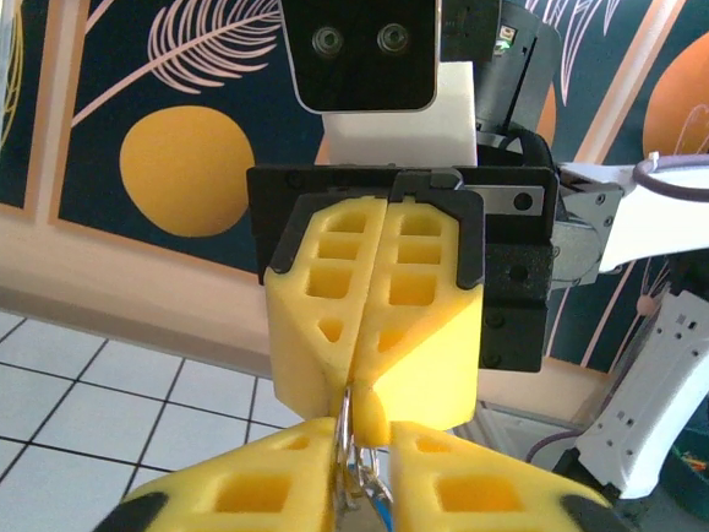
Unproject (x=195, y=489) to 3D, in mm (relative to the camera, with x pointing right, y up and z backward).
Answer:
(-22, -30, -65)

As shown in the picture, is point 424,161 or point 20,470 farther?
point 20,470

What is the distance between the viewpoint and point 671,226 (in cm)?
29.8

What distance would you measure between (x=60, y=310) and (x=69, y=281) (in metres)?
0.049

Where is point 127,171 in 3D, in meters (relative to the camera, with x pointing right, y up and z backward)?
(-0.301, 0.126, -0.641)

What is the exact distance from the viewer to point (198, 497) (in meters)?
0.064

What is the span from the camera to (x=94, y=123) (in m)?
0.615

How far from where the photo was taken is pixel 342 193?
5.65 inches

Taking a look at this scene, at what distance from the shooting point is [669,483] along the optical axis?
0.718 metres

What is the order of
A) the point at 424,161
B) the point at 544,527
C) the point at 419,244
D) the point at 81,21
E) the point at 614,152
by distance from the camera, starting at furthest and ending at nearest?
the point at 614,152
the point at 81,21
the point at 424,161
the point at 419,244
the point at 544,527

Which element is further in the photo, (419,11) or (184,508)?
(419,11)

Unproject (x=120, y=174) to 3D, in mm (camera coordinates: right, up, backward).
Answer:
(-311, 122, -642)

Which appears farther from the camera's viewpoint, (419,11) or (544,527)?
(419,11)

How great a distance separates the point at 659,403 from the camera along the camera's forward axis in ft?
1.433

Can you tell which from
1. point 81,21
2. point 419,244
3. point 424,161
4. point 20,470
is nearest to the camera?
point 419,244

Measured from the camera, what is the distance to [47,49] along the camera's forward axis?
0.579 meters

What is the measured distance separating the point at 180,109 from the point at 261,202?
528mm

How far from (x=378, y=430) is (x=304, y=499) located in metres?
0.030

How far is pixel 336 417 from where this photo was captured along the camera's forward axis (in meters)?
0.092

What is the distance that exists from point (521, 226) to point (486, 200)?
0.58 inches

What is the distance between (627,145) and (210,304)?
652 millimetres

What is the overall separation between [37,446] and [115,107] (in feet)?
1.325

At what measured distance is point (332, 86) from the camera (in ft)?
0.463
